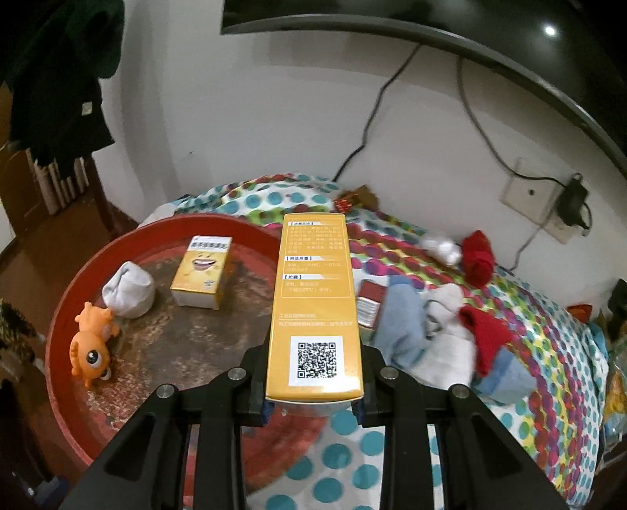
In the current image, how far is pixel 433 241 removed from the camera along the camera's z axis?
0.35m

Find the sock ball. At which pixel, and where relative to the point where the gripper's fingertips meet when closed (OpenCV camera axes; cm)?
(129,290), offset (-18.7, -1.2, 6.8)

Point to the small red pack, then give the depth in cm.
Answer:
(368, 302), 24.6 cm

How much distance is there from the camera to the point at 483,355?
0.17 metres

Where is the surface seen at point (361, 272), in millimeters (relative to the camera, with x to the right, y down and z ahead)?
(66, 8, 318)

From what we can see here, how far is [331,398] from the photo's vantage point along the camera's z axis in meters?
0.07

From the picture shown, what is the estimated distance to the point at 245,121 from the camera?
1.446ft

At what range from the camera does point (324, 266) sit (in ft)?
0.32

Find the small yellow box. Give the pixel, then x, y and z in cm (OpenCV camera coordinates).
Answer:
[201, 271], at (-11.9, 0.6, 24.5)

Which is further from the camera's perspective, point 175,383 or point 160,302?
point 160,302

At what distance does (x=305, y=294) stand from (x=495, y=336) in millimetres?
207

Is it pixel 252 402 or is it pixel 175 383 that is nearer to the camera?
pixel 252 402

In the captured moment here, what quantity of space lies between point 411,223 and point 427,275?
0.11 metres

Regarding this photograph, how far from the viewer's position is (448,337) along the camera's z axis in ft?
0.64

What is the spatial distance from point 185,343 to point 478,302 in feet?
1.25

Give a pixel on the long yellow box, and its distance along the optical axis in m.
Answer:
(316, 306), 0.085 m

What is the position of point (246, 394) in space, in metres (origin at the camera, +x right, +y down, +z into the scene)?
(-0.022, 0.042, 0.070)

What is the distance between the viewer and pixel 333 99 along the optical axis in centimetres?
32.9

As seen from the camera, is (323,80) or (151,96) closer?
(323,80)

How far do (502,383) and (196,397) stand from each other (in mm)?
257

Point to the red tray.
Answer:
(63, 314)

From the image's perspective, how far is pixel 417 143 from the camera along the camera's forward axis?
1.007 ft
